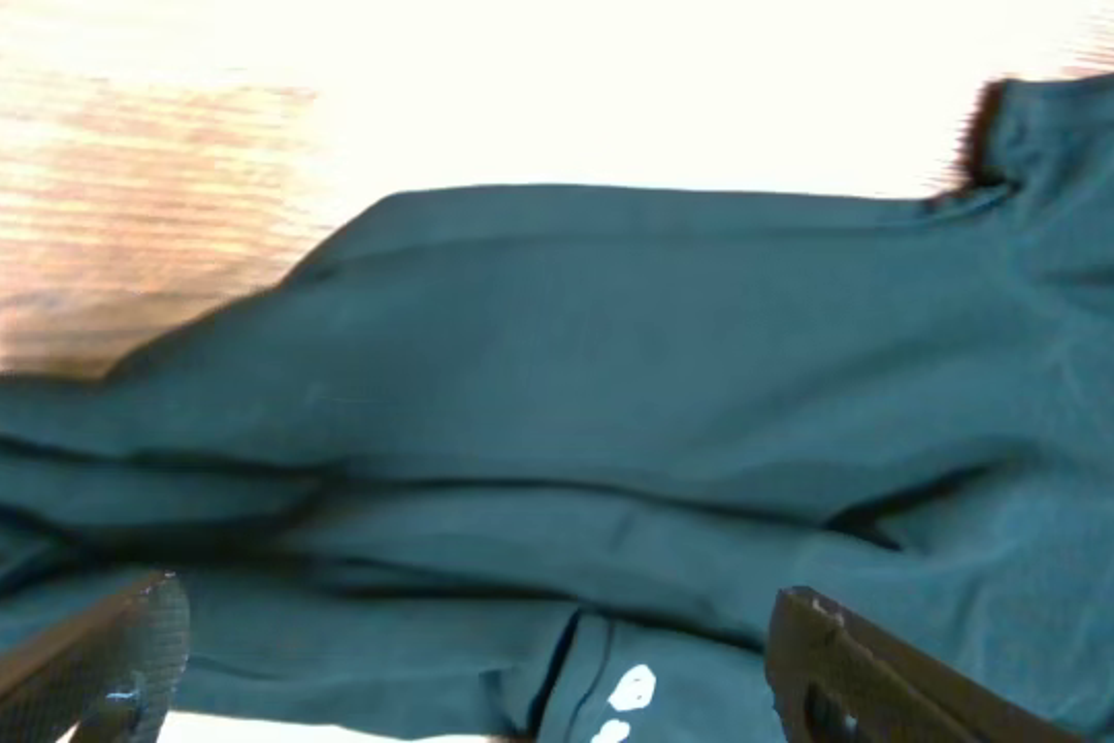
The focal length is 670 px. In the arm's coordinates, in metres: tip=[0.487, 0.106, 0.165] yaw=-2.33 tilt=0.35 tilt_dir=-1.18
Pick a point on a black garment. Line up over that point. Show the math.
Black garment: at (586, 411)
Where the gripper would land: (415, 400)
Gap right in the image ≈ 0.071 m
Gap up in the image ≈ -0.006 m
Image right, in the arm's axes = (cos(yaw), sin(yaw)) = (cos(-2.33), sin(-2.33)) = (-0.688, -0.725)
Image up, in the arm's axes = (-sin(yaw), cos(yaw)) = (0.725, -0.688)
Move = gap right · image right + gap up · image up = 0.071 · (-0.688, -0.725) + (-0.006) · (0.725, -0.688) = (-0.053, -0.047) m
New position = tip + move = (0.487, 0.106) + (-0.053, -0.047) = (0.434, 0.059) m
Length of the move = √((-0.053)² + (-0.047)²) = 0.071 m
Lined up before the move (within 0.02 m)? 0.071 ≥ 0.02, so no
